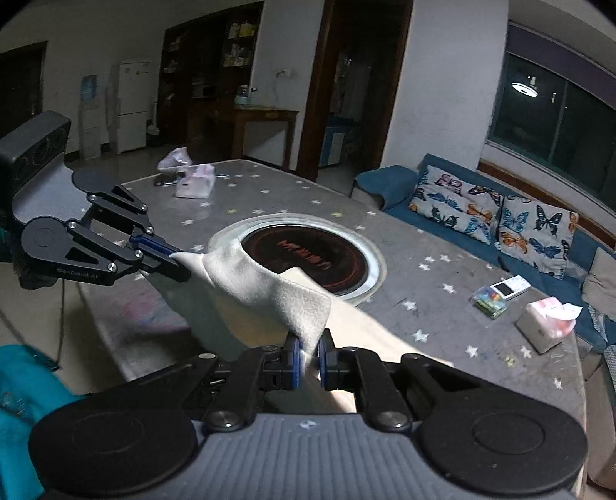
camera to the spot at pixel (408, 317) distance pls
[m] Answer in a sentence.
Measured from the camera, the spot at pixel (408, 317) is 0.41 metres away.
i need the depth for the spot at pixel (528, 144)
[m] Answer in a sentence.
The camera is separated from the spot at pixel (528, 144) by 1.93 metres.
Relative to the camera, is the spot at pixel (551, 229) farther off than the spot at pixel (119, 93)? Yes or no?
No.
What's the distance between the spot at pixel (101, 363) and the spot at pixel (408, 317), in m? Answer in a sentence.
The real-world distance between the spot at pixel (101, 363) and the spot at pixel (408, 317) is approximately 1.10 metres.
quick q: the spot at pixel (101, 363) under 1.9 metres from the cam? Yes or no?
Yes.
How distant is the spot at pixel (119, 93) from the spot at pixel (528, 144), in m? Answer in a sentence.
The distance from the spot at pixel (528, 144) to the spot at pixel (119, 93) is 4.92 metres.
